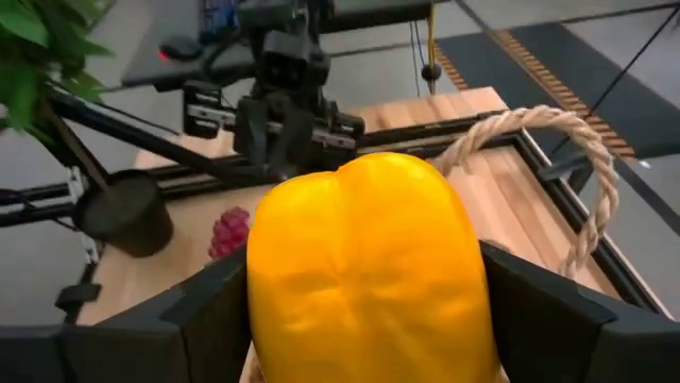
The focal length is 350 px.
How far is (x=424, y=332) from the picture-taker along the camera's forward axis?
0.256ft

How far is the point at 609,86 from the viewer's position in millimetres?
2137

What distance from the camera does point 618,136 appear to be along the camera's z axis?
1854 mm

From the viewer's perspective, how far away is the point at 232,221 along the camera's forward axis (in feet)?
1.618

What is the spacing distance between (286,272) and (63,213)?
687mm

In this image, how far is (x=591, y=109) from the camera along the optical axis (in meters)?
2.022

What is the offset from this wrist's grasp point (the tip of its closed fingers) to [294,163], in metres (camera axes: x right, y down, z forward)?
(-0.051, -0.048, 0.224)

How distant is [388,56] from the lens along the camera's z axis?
8.572 feet

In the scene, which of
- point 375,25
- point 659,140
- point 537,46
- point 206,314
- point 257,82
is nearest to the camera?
point 206,314

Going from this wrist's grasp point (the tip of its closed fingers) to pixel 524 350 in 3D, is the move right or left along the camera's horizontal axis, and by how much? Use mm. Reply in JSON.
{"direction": "right", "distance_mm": 33}

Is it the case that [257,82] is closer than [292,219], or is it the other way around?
[292,219]

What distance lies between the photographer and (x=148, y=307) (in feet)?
0.209

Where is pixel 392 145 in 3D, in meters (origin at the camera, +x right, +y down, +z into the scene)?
(0.104, -0.091, 0.640)

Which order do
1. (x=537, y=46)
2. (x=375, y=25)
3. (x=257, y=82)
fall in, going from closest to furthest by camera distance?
(x=257, y=82), (x=375, y=25), (x=537, y=46)

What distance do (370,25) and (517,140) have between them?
415mm

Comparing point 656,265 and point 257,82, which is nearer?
point 257,82

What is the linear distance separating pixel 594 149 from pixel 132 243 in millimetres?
541

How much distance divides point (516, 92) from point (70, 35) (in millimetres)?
2391

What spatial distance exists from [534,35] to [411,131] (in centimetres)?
268.9

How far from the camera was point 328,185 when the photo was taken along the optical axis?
91 mm

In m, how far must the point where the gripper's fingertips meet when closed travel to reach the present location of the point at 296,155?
0.239

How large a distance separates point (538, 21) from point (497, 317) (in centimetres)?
348.0

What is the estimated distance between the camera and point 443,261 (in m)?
0.081

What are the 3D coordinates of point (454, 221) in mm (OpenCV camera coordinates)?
(29, 7, 85)

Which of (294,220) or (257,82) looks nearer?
(294,220)

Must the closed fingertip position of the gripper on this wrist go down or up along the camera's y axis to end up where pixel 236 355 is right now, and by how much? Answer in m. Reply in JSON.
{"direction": "down", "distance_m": 0.020}

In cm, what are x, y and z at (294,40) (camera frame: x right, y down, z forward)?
(-4.1, -15.0, 33.6)
